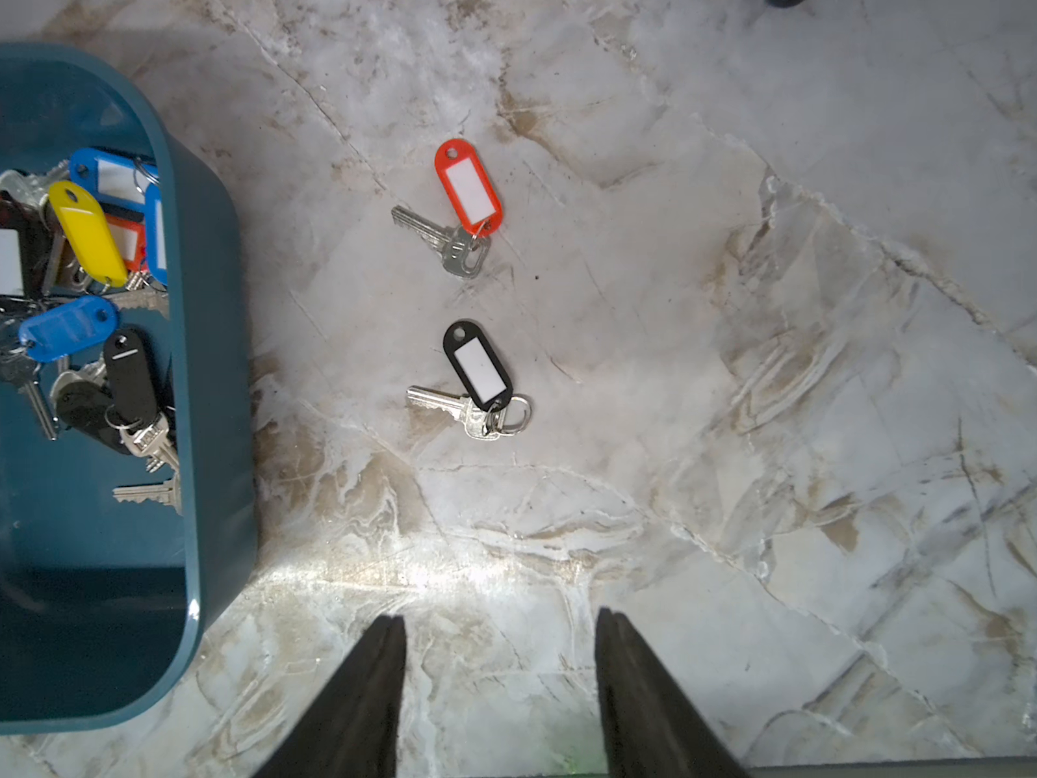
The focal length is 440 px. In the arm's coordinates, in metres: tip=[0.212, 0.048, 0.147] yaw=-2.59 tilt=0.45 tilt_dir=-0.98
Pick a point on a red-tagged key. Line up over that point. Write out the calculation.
Red-tagged key: at (457, 164)
Spot straight below the gripper: (510, 487)
Error right in the image: about -0.028 m
Error up in the image: about 0.156 m
Image right, in the arm's axes = (cos(yaw), sin(yaw)) = (cos(-2.59), sin(-2.59)) = (-0.852, -0.524)
Image up, in the arm's axes = (-sin(yaw), cos(yaw)) = (0.524, -0.852)
Move = error right * image right + error up * image up = -0.028 * (-0.852, -0.524) + 0.156 * (0.524, -0.852) = (0.106, -0.118) m
Target = tip + move = (0.212, 0.048) + (0.106, -0.118) = (0.318, -0.070) m
Distance to move = sqrt(0.106^2 + (-0.118)^2) = 0.159 m
Already lined up (within 0.02 m)? 0.159 >= 0.02, so no
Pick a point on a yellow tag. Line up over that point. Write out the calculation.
Yellow tag: at (80, 215)
Spot straight below the gripper: (510, 487)
Error right in the image: about -0.201 m
Error up in the image: about 0.124 m
Image right, in the arm's axes = (cos(yaw), sin(yaw)) = (cos(-2.59), sin(-2.59)) = (-0.852, -0.524)
Image up, in the arm's axes = (-sin(yaw), cos(yaw)) = (0.524, -0.852)
Move = error right * image right + error up * image up = -0.201 * (-0.852, -0.524) + 0.124 * (0.524, -0.852) = (0.236, 0.000) m
Target = tip + move = (0.212, 0.048) + (0.236, 0.000) = (0.448, 0.048) m
Distance to move = sqrt(0.236^2 + 0.000^2) = 0.236 m
Already lined up (within 0.02 m)? 0.236 >= 0.02, so no
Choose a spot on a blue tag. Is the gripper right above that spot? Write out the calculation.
Blue tag: at (76, 326)
Spot straight below the gripper: (510, 487)
Error right in the image: about -0.221 m
Error up in the image: about 0.077 m
Image right, in the arm's axes = (cos(yaw), sin(yaw)) = (cos(-2.59), sin(-2.59)) = (-0.852, -0.524)
Image up, in the arm's axes = (-sin(yaw), cos(yaw)) = (0.524, -0.852)
Move = error right * image right + error up * image up = -0.221 * (-0.852, -0.524) + 0.077 * (0.524, -0.852) = (0.229, 0.050) m
Target = tip + move = (0.212, 0.048) + (0.229, 0.050) = (0.441, 0.098) m
Distance to move = sqrt(0.229^2 + 0.050^2) = 0.234 m
Lined up (within 0.02 m)? 0.234 >= 0.02, so no
